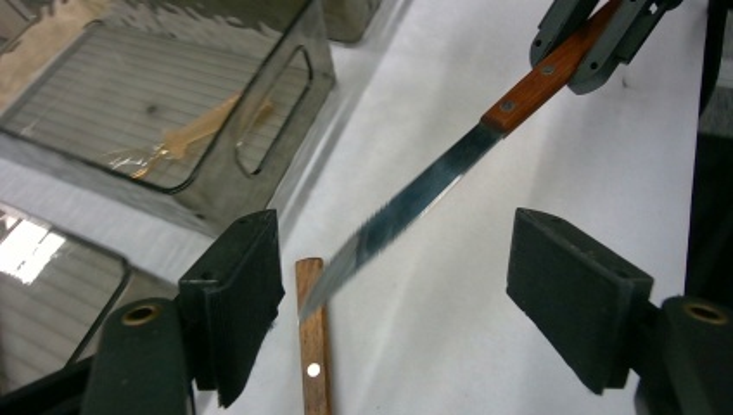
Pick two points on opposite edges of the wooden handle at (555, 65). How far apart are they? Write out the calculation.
Real span ≈ 1.3 cm
Edge pixels: (548, 57), (567, 79)
Apparent span = √((567 − 548)² + (79 − 57)²) = 29 px
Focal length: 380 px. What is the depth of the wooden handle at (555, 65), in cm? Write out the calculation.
Depth = focal length × real span ÷ apparent span = 380 × 1.3 ÷ 29 = 17.0 cm
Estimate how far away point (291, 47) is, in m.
0.212
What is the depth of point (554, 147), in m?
0.244
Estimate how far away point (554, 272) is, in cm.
8.0
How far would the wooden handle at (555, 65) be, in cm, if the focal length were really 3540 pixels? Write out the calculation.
Depth = focal length × real span ÷ apparent span = 3540 × 1.3 ÷ 29 = 158.7 cm
